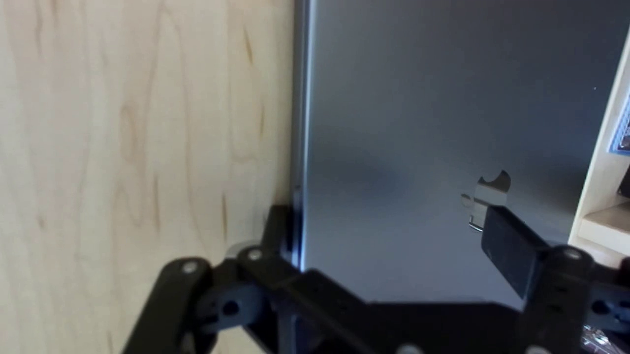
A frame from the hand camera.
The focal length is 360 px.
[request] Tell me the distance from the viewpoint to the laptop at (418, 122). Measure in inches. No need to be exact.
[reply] 7 inches
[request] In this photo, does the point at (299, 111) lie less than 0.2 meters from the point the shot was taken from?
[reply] Yes
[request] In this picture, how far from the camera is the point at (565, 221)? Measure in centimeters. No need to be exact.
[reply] 28 centimeters
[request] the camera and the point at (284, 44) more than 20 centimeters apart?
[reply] No
